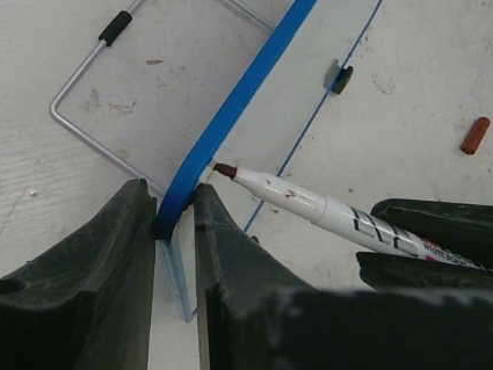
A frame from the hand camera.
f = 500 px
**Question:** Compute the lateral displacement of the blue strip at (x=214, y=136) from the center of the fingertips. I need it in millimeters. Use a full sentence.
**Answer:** In the left-right direction, the blue strip at (x=214, y=136) is displaced from the claw by 12 mm right.

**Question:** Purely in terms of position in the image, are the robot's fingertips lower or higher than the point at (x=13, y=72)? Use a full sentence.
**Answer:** The robot's fingertips are lower in the image.

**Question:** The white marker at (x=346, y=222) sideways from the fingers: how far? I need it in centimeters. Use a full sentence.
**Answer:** The sideways correction needed to align the end effector with the white marker at (x=346, y=222) is 5.2 cm right.

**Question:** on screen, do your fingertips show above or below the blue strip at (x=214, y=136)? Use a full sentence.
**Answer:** In the photo, the fingertips are below the blue strip at (x=214, y=136).

